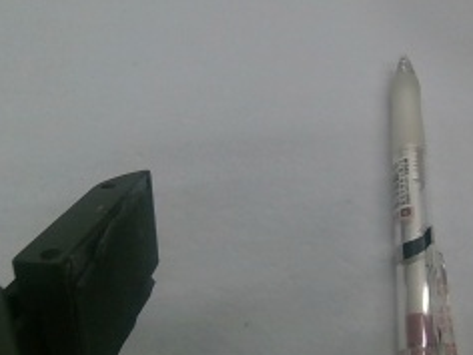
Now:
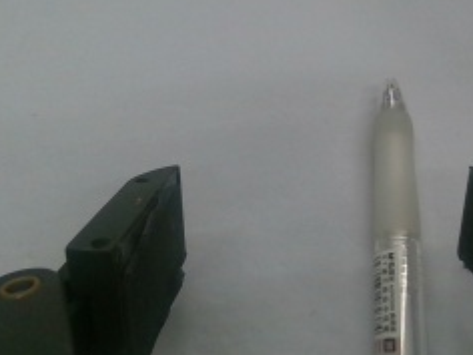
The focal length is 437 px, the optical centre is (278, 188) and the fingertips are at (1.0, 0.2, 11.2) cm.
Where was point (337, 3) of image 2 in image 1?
[360, 4]
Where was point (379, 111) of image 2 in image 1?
[395, 74]
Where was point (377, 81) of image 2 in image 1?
[392, 58]
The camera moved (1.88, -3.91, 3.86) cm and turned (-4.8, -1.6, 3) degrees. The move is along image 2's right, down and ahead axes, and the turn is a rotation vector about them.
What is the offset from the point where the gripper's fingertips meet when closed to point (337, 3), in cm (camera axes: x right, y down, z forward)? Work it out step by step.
In image 1: (360, 4)
Lens distortion: small
Corrected for the turn = (360, 4) rotated by (4.8, 1.6, -3) degrees = (365, -47)
Shift in y = -47 - 3 = -50 px
Pixels from centre = -47 - 188 = -235 px
Depth = (focal length · move down - pixels from centre · move ahead) / shift = (437 · (-3.91) - (-235) · 3.86) / (-50) = (-1708.67 - (-907.1)) / (-50) = -801.57 / (-50) = 16.0 cm
Right of the camera = (x - centre x) · depth / focal length = (337 - 278) · 16.0 / 437 = 2.2 cm
Down from the camera = (y - centre y) · depth / focal length = (3 - 188) · 16.0 / 437 = -6.8 cm
Offset = (right, down, depth) - fingertips = (2.2, -6.8, 16.0) - (1.0, 0.2, 11.2) = (1.2, -7.0, 4.8) cm
Is that point where the fingertips would close? no
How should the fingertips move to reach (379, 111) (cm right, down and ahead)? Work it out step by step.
In image 1: (395, 74)
Lens distortion: small
Corrected for the turn = (395, 74) rotated by (4.8, 1.6, -3) degrees = (404, 26)
Shift in y = 26 - 111 = -85 px
Pixels from centre = 26 - 188 = -162 px
Depth = (focal length · move down - pixels from centre · move ahead) / shift = (437 · (-3.91) - (-162) · 3.86) / (-85) = (-1708.67 - (-625.32)) / (-85) = -1083.35 / (-85) = 12.7 cm
Right of the camera = (x - centre x) · depth / focal length = (379 - 278) · 12.7 / 437 = 2.9 cm
Down from the camera = (y - centre y) · depth / focal length = (111 - 188) · 12.7 / 437 = -2.2 cm
Offset = (right, down, depth) - fingertips = (2.9, -2.2, 12.7) - (1.0, 0.2, 11.2) = (1.9, -2.4, 1.5) cm
Is that point where the fingertips would close? no
